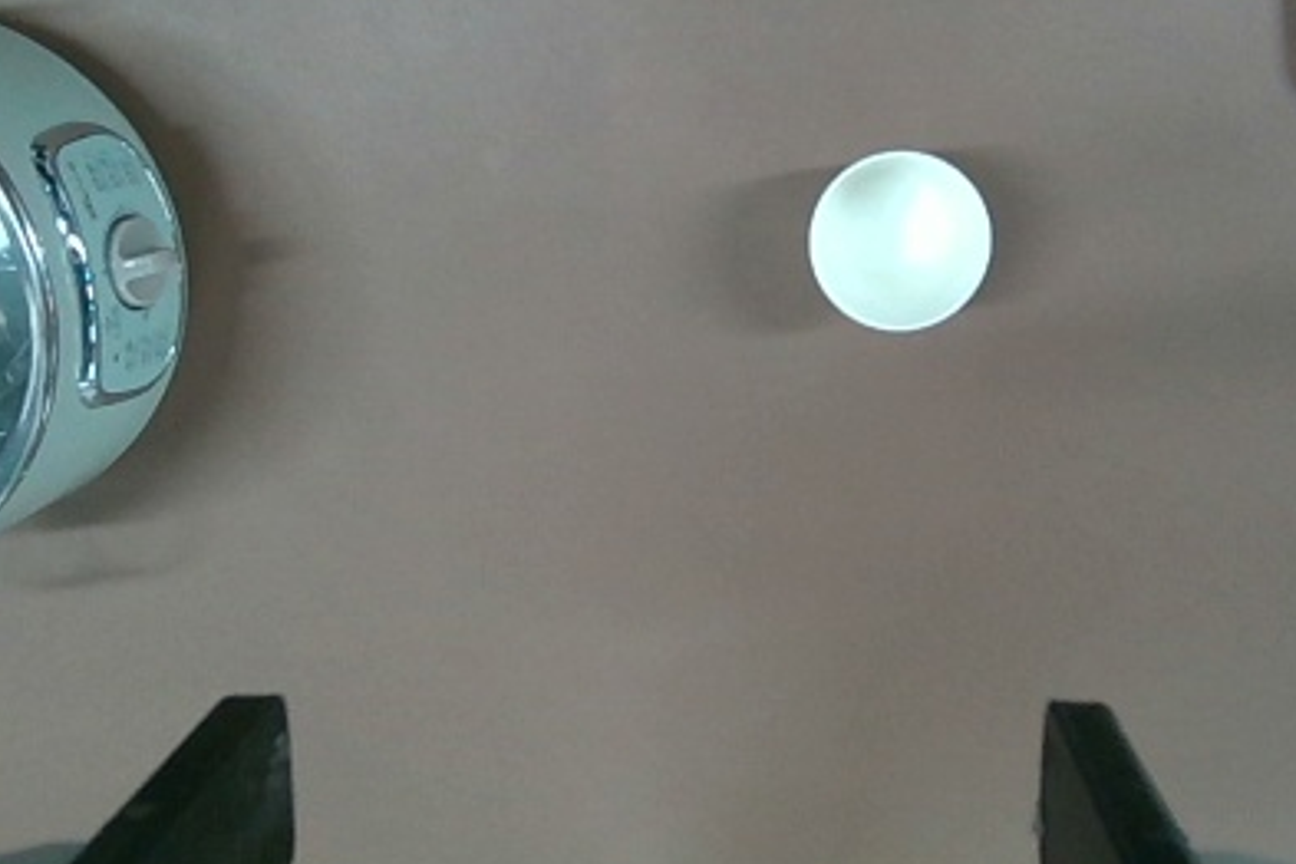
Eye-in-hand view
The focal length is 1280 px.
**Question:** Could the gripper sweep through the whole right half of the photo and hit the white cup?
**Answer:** yes

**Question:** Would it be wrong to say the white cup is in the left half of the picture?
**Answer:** yes

